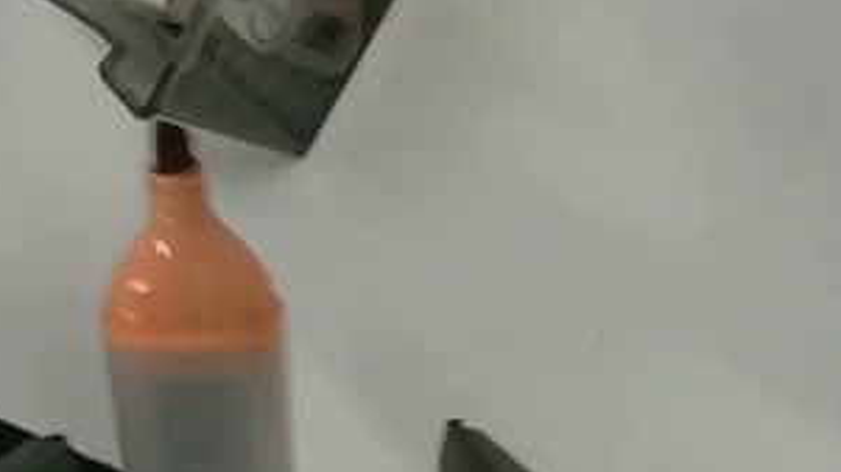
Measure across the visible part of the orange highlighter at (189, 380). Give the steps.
Real span ~ 2.2 cm
Edges: (113, 386), (283, 374)
Span in the image = sqrt((283 - 113)**2 + (386 - 374)**2) = 170 px
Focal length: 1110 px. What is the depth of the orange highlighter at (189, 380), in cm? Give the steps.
Distance from the camera = focal length * real span / span in the image = 1110 * 2.2 / 170 = 14.4 cm
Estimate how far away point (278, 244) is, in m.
0.36
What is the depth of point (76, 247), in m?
0.45
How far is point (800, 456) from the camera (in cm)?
22.7
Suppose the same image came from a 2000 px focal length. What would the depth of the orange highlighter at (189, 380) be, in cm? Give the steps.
Distance from the camera = focal length * real span / span in the image = 2000 * 2.2 / 170 = 25.9 cm
